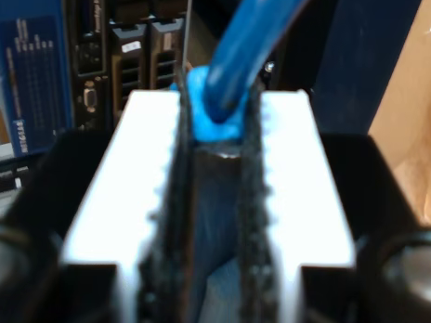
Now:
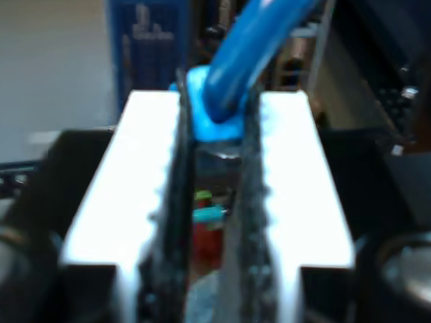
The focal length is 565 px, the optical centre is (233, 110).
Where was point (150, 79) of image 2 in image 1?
[33, 86]
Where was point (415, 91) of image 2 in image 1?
[273, 65]
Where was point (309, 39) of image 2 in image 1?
[176, 32]
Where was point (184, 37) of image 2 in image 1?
[65, 44]
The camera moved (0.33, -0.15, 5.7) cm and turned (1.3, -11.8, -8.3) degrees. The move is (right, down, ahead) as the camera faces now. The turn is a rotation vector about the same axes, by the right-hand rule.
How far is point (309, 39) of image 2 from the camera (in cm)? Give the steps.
Same point in image 1: (176, 32)
Lens distortion: small
Corrected for the turn = (176, 32) rotated by (-1.3, 11.8, 8.3) degrees = (303, 46)
Shift in y = 46 - 39 = 7 px, too small to triangulate
Depth by eye: about 34.7 cm
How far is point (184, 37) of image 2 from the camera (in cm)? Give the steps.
Same point in image 1: (65, 44)
Lens distortion: small
Corrected for the turn = (65, 44) rotated by (-1.3, 11.8, 8.3) degrees = (196, 45)
Shift in x = 196 - 184 = 12 px
Pixels from centre = 196 - 233 = -37 px
Depth = (focal length * move right - pixels from centre * move ahead) / shift = (565 * 0.33 - (-37) * 5.7) / 12 = (186.45 - (-210.9)) / 12 = 397.35 / 12 = 33.1 cm
